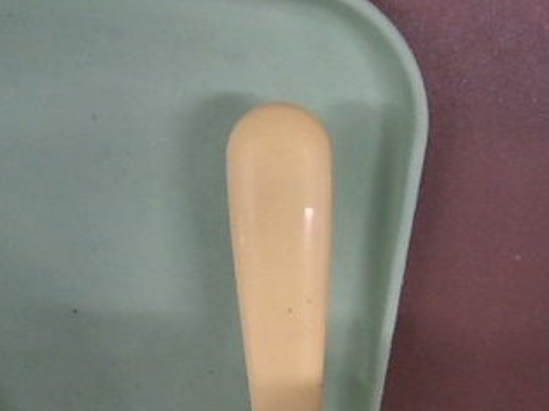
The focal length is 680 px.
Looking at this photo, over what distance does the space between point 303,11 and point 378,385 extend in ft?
0.32

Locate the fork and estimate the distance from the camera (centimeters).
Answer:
[280, 284], 13.0 centimeters

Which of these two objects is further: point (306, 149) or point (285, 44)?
point (285, 44)

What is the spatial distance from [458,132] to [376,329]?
0.181ft

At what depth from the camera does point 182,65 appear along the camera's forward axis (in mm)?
166

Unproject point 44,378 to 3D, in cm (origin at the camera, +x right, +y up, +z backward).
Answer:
(-6.2, -4.7, -18.9)

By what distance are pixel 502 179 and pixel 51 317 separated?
12.4cm

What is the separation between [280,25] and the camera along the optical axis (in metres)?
0.16

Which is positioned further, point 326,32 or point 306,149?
point 326,32

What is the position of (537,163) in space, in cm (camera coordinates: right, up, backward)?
(6.9, 1.1, -17.1)

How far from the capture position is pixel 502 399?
189mm

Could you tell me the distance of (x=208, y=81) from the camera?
16.6 centimetres

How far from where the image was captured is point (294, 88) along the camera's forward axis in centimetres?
16.6

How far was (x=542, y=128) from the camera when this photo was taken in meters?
0.17

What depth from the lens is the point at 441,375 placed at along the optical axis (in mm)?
188

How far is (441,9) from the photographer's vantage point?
0.533ft
